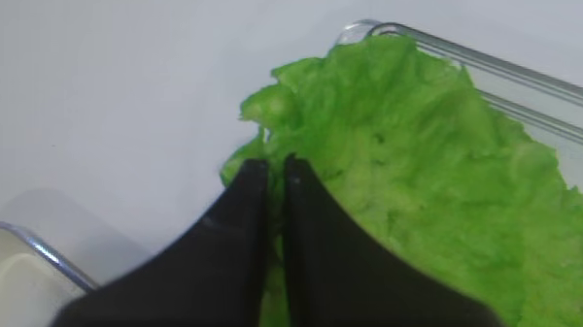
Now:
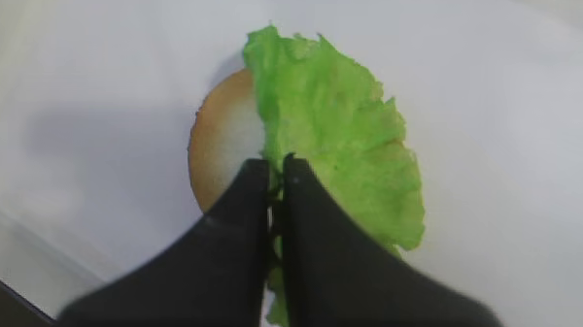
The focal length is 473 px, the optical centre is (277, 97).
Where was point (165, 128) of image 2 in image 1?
out of view
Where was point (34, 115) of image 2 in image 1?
out of view
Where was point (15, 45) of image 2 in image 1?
out of view
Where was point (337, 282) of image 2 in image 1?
on the gripper
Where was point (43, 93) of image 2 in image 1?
out of view
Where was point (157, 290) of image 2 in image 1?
on the gripper
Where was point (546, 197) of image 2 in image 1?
out of view
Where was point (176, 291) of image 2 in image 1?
on the gripper
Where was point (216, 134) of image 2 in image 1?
out of view
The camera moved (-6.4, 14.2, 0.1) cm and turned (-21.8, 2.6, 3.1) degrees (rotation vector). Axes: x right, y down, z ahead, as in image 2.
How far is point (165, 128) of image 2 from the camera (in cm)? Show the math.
Same point in image 1: out of view, so can't triangulate
Depth by eye ≈ 23.6 cm
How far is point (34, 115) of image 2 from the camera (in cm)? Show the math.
Same point in image 1: out of view, so can't triangulate
Depth by eye ≈ 25.4 cm
